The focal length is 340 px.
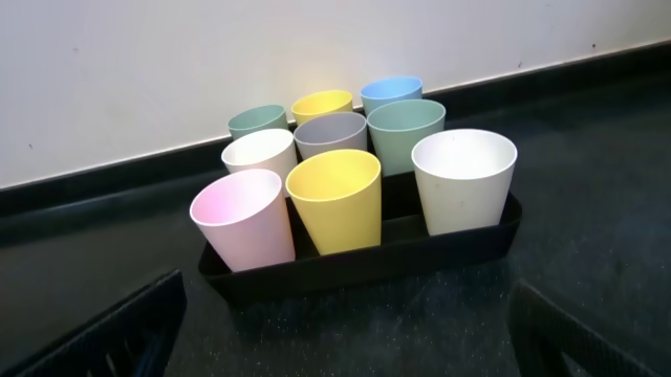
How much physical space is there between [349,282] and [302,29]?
0.35m

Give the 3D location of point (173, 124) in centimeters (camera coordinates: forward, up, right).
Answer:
(51.4, 10.0, -23.5)

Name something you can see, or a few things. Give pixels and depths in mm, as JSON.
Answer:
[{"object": "tray", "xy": [367, 274], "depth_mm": 279}]

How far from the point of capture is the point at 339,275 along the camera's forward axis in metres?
0.28

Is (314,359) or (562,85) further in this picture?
(562,85)

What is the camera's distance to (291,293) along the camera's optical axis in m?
0.29

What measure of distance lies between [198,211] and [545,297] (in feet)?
0.82

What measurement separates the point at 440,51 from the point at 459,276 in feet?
1.14

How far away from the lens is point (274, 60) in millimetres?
477

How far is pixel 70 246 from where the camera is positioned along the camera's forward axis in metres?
0.44

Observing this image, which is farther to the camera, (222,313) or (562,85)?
(562,85)

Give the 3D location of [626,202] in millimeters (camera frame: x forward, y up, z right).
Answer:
(301, -12, 266)

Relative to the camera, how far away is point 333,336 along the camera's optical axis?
25.0 cm

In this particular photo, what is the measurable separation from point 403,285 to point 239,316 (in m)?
0.14

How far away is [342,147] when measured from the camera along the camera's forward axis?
12.93 inches

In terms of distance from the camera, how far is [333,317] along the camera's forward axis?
0.865 ft

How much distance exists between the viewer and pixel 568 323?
0.07 m
